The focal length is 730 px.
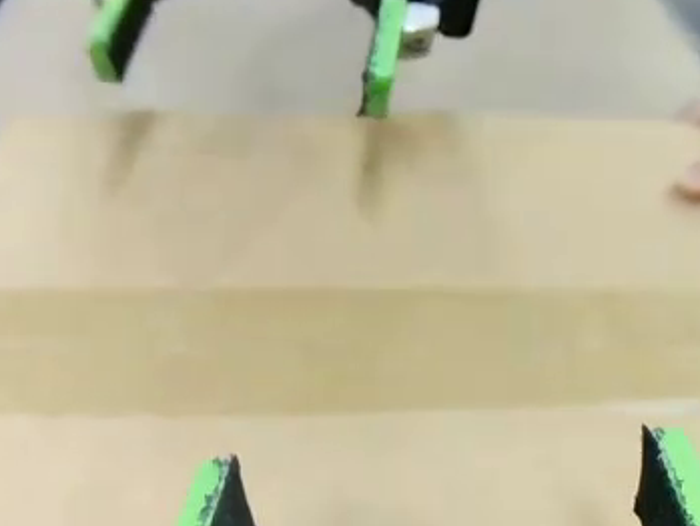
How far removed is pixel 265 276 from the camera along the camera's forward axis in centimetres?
22.0

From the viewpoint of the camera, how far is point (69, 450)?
0.174 metres

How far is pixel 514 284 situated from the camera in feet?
0.732

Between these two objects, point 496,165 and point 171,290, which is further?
point 496,165

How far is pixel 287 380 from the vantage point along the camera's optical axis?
194mm

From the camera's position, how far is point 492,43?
0.528m

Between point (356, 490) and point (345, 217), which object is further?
point (345, 217)

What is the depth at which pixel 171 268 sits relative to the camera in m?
0.220

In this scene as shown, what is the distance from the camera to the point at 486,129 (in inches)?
10.95

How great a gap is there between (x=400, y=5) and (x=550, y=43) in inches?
14.04

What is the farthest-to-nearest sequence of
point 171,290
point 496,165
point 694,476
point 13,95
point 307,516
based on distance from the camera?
1. point 13,95
2. point 496,165
3. point 171,290
4. point 307,516
5. point 694,476

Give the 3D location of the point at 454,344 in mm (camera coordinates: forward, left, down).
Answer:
(205, -30, 23)

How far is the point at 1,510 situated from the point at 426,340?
0.411 feet

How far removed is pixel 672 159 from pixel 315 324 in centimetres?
16.6

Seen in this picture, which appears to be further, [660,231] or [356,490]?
[660,231]

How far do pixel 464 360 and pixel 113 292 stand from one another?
0.348 feet

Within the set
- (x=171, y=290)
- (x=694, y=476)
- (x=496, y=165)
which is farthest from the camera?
(x=496, y=165)

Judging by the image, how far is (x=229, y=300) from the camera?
0.213 m

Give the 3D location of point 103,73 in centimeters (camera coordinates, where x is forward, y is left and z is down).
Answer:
(23.1, 8.4, -6.4)

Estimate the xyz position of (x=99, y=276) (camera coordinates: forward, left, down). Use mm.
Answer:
(218, 78, 4)

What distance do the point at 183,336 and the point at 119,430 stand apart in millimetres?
35

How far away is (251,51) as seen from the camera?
19.74 inches

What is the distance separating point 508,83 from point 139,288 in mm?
351
